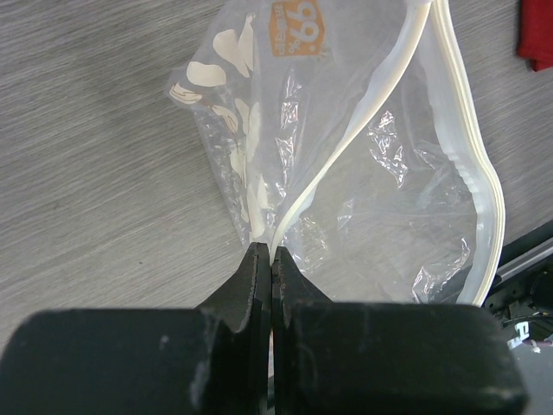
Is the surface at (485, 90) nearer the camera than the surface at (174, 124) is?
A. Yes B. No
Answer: B. No
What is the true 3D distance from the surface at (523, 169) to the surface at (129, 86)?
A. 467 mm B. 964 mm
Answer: A. 467 mm
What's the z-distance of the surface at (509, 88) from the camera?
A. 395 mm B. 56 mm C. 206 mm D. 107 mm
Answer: A. 395 mm
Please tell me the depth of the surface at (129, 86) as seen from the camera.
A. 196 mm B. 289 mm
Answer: B. 289 mm
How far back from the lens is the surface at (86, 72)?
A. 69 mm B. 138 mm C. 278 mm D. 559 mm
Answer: C. 278 mm
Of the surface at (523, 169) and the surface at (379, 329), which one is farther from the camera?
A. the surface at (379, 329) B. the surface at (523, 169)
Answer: B. the surface at (523, 169)
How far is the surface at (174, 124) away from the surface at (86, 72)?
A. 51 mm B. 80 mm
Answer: B. 80 mm
